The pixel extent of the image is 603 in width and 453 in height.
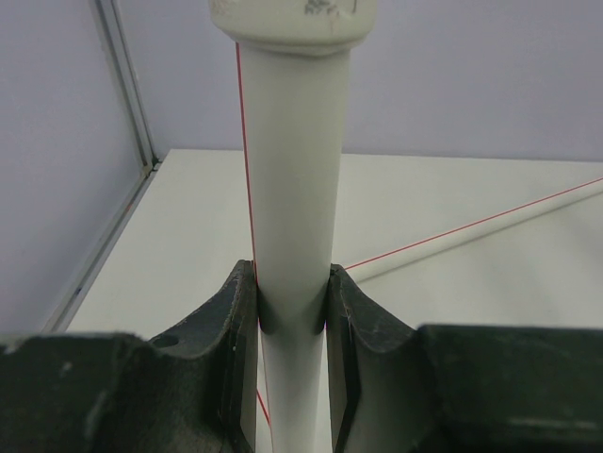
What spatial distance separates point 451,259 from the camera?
0.50m

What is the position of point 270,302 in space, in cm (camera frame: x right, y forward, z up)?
(-1.1, 12.4, -2.5)

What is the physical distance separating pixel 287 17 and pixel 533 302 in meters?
0.50

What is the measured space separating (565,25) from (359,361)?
72.0 centimetres

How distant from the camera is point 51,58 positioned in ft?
1.50

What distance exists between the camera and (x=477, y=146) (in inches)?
27.66

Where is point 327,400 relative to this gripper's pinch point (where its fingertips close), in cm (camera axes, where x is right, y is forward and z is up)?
(2.7, 20.7, -14.8)

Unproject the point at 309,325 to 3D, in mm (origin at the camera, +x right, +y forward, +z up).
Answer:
(2, 131, -34)

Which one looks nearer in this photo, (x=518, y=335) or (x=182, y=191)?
(x=518, y=335)

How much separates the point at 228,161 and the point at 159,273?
27.7cm

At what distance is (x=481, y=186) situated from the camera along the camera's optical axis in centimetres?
63.7

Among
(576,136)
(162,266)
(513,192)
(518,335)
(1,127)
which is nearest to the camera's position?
(518,335)

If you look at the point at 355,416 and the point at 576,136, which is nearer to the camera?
the point at 355,416

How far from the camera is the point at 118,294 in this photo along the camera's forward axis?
0.45 meters

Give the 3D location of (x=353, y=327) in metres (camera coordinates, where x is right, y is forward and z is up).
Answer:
(0.012, 0.083, -0.022)

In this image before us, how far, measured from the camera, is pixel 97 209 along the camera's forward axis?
573 millimetres

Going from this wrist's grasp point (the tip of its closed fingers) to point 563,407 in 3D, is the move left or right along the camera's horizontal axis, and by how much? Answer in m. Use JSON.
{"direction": "right", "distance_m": 0.025}

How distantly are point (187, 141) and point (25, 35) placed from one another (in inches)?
12.03

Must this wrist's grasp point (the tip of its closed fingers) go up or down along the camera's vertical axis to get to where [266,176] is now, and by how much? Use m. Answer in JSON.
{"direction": "up", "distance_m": 0.031}

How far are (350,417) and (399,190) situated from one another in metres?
0.58

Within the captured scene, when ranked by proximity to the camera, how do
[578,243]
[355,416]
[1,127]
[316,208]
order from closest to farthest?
[355,416] < [316,208] < [1,127] < [578,243]

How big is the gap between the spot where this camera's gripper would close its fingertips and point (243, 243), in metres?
0.38

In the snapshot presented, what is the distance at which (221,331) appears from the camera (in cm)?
7.9

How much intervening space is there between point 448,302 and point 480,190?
0.27 m

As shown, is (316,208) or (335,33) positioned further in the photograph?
(316,208)

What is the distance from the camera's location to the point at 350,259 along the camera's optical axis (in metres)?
0.50

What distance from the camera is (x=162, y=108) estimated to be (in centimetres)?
65.9
